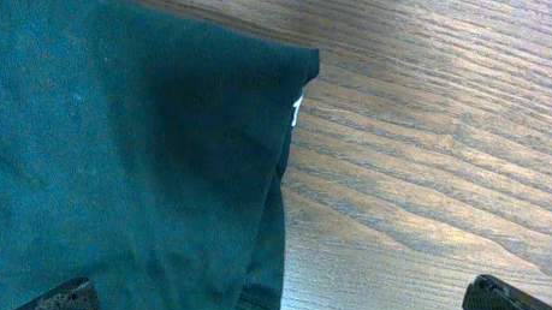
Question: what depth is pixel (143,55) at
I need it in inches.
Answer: 6.9 inches.

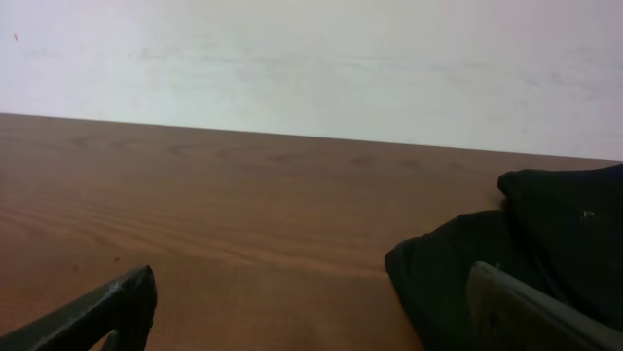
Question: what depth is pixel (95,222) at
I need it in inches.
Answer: 15.2 inches.

